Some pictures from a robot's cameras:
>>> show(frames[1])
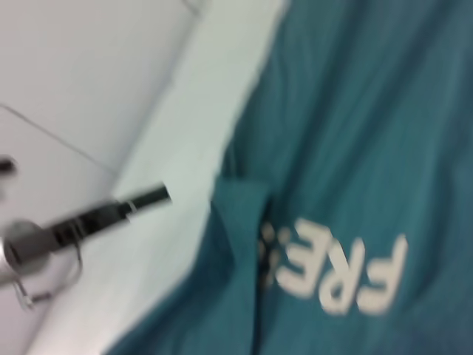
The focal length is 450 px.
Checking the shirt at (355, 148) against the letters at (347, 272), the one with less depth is the letters.
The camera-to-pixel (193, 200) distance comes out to 61 cm.
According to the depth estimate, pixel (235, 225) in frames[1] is 42 cm from the camera.
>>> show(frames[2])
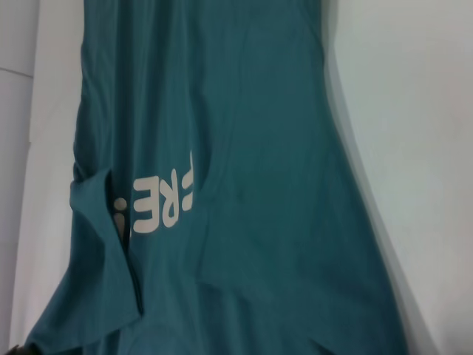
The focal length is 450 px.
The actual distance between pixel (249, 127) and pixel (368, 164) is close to 10 cm.
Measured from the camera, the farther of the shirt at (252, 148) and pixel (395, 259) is the shirt at (252, 148).
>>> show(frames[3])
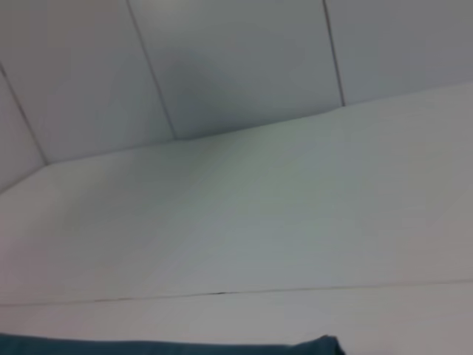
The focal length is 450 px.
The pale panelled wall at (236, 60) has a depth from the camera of 96 cm.
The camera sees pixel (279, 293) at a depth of 43 cm.
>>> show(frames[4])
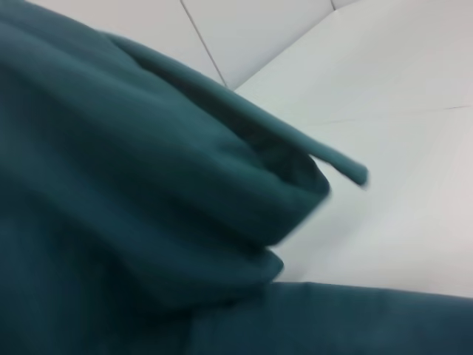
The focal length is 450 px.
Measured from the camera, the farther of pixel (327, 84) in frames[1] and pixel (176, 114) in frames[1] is pixel (176, 114) in frames[1].
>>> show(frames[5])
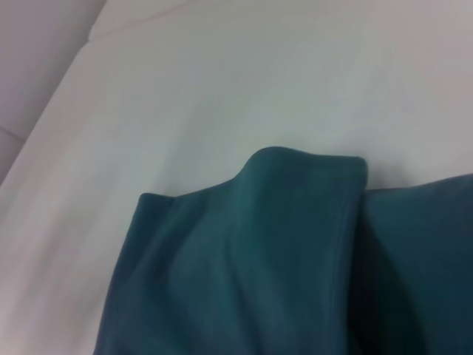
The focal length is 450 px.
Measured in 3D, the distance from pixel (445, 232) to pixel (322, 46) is 22 cm.
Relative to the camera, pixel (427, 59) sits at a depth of 30 cm.
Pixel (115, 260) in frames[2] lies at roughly 44 cm from the camera.
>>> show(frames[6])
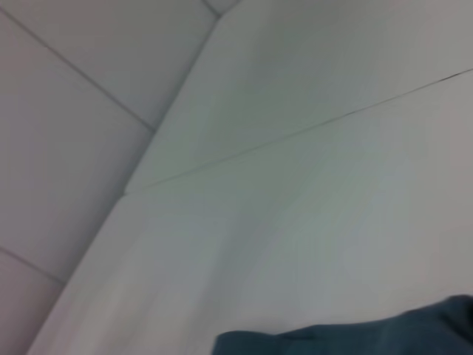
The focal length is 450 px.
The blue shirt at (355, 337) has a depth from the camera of 30 cm.
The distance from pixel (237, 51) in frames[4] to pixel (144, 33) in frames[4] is 23 cm.
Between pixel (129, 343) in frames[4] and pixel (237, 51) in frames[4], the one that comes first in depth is pixel (129, 343) in frames[4].
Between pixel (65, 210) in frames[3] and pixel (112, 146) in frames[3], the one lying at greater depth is pixel (112, 146) in frames[3].
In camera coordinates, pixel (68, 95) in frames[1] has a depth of 92 cm.
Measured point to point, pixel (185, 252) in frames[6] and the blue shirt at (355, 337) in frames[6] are 34 cm apart.
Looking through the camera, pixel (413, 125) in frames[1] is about 34 cm away.
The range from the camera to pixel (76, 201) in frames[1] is 95 cm.
